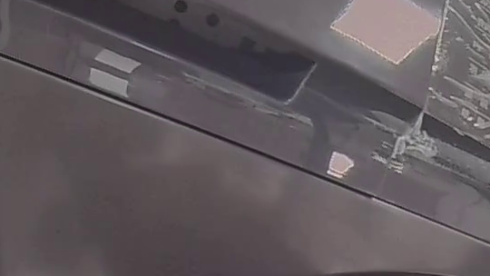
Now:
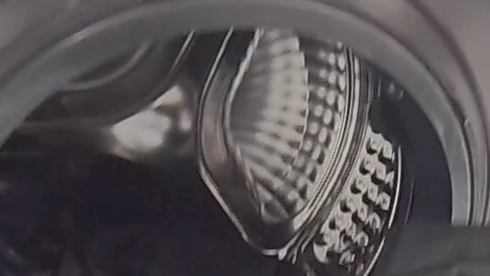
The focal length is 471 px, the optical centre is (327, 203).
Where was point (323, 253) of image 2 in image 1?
out of view
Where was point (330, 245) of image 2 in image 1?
out of view
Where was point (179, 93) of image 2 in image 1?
out of view
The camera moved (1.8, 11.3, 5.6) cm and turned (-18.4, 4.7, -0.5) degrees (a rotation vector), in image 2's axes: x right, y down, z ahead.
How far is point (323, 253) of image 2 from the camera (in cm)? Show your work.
Same point in image 1: out of view, so can't triangulate
Depth by eye: about 40.2 cm
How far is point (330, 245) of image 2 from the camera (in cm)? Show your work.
Same point in image 1: out of view, so can't triangulate
Depth by eye: about 40.0 cm
